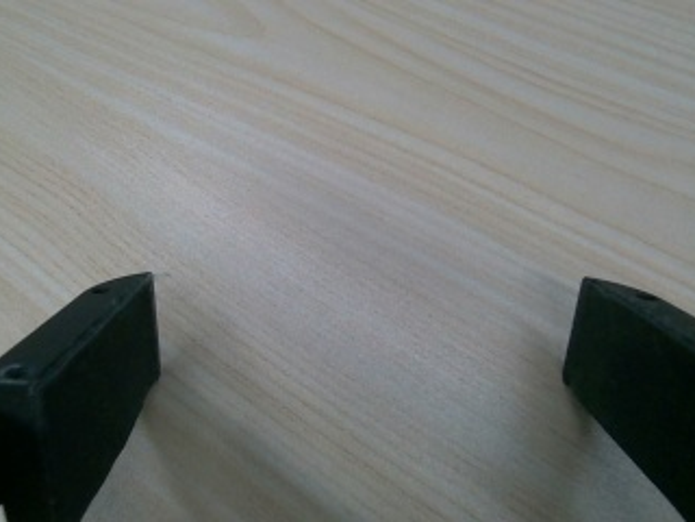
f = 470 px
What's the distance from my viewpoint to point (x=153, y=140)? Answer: 12.7 cm
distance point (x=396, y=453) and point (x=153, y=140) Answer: 10.1 cm
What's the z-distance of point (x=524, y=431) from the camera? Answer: 9.7 cm
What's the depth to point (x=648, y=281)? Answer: 11.6 cm
